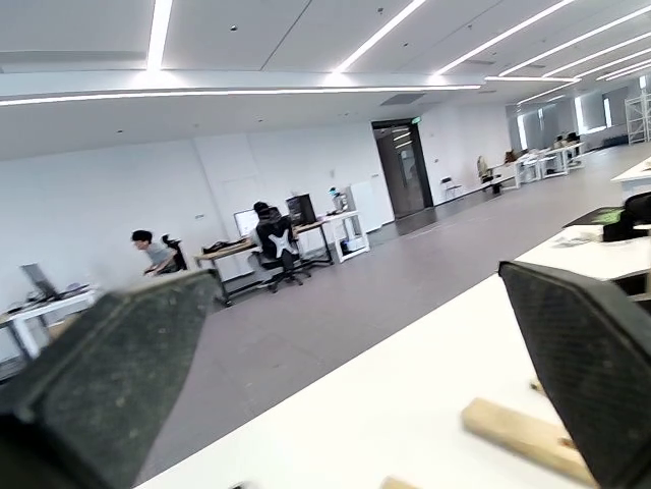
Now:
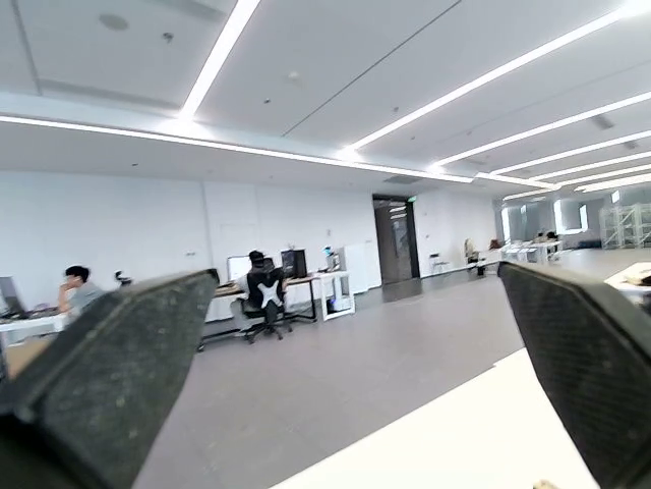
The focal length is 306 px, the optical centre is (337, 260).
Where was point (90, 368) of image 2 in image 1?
on the gripper
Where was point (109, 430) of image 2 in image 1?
on the gripper
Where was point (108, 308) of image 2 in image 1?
on the gripper
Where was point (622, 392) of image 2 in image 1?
on the gripper
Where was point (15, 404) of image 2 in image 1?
on the gripper
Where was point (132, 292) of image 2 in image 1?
on the gripper
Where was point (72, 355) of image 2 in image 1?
on the gripper
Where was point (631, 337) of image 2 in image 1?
on the gripper
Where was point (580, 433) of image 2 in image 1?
on the gripper
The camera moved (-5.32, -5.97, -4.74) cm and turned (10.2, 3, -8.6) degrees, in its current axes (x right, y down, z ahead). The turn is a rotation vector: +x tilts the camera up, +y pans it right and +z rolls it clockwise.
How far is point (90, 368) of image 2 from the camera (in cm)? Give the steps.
Same point in image 1: it moves with the camera, so can't triangulate
Depth ≈ 4.7 cm
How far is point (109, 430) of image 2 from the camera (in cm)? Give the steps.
Same point in image 1: it moves with the camera, so can't triangulate
Depth ≈ 4.8 cm
